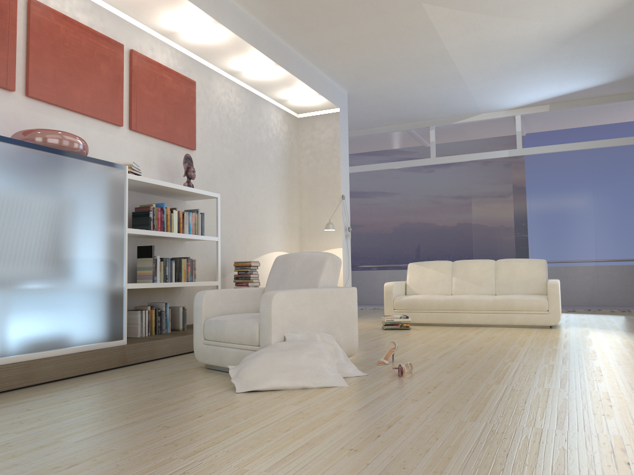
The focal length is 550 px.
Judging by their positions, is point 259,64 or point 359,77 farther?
point 359,77

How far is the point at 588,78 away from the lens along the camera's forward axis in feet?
27.2

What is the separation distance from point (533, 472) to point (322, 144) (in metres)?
7.07

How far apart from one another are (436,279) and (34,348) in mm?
5406

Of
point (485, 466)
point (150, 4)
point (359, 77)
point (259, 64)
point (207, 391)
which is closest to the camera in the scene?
point (485, 466)

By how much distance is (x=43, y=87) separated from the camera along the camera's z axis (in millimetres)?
4405

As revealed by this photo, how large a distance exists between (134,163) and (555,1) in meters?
4.72

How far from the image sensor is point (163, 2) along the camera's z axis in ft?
16.8

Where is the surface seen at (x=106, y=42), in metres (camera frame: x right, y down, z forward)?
(-1.93, -1.79, 5.04)

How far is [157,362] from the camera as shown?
4.36 m

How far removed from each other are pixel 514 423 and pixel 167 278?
3548 millimetres

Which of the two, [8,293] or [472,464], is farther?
[8,293]

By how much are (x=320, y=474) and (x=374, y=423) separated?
26.4 inches

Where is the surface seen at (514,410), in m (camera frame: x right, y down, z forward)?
(0.95, 0.84, 2.64)

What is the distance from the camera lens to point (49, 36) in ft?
14.7

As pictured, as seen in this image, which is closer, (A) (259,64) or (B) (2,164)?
(B) (2,164)

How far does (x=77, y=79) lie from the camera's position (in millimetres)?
4719

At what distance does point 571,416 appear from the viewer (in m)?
2.52

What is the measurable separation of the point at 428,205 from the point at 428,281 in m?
8.35

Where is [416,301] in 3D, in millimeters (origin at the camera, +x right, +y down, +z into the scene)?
(1296, 836, 7160)

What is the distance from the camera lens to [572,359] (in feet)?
13.8

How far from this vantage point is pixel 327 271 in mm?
4100

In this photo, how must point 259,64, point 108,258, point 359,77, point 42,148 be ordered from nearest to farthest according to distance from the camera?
point 42,148 < point 108,258 < point 259,64 < point 359,77
